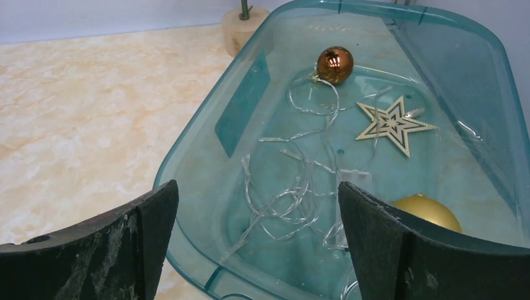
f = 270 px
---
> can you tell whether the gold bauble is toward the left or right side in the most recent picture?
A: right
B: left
A
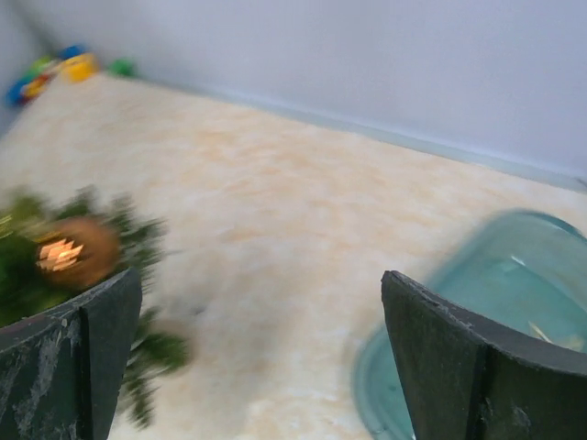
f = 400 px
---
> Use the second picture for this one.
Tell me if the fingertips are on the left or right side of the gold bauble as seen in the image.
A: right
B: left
A
